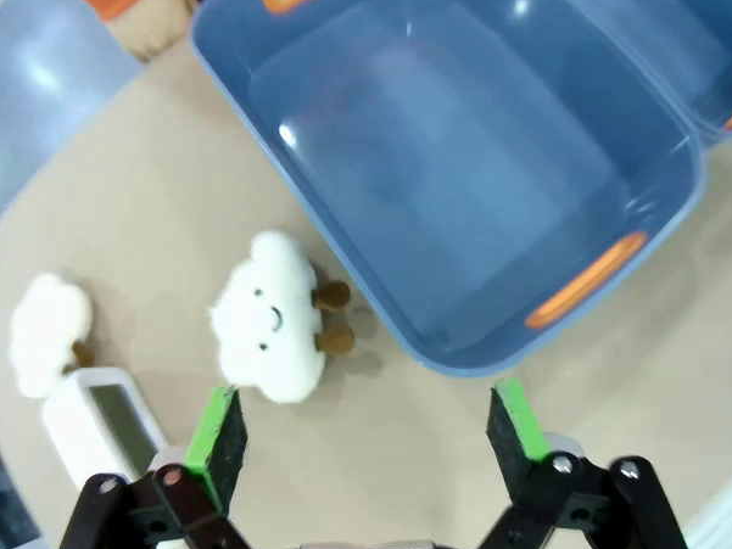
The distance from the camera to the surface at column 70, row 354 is 11.5 inches.
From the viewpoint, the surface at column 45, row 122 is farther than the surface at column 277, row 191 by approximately 48.4 inches.
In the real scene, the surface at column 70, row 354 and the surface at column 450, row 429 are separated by 11.5 inches, point to point.
